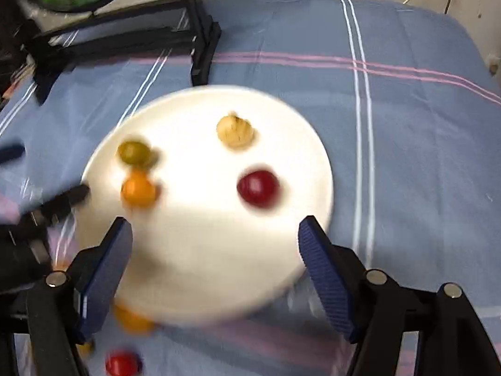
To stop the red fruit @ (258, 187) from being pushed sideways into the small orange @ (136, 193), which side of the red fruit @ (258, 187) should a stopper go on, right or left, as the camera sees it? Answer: left
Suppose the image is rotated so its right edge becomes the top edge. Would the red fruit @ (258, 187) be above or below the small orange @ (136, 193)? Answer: above
